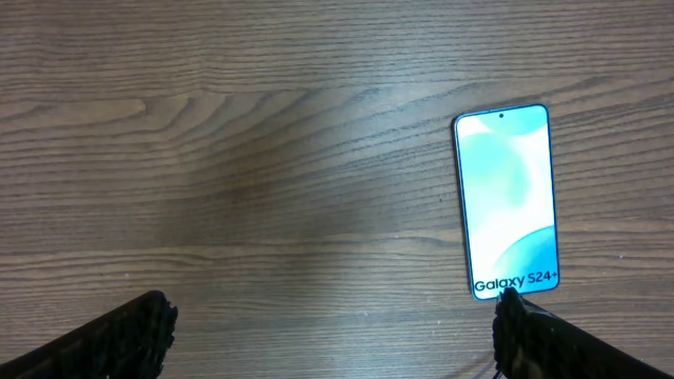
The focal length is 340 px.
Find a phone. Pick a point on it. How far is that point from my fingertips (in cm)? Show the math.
Where the fingertips would meet: pixel (334, 311), depth ≈ 9.5 cm
Phone: pixel (501, 136), depth ≈ 27.1 cm
Ahead = object depth - fingertip depth = 27.1 - 9.5 = 17.6 cm
Right of the fingertips ≈ 13.2 cm
Down from the fingertips ≈ -7.7 cm
Distance = sqrt(ahead^2 + right^2 + down^2) = sqrt(17.6^2 + 13.2^2 + (-7.7)^2) = 23.3 cm
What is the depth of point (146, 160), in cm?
27.8
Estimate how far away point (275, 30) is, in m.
0.265
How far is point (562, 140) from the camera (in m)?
0.281
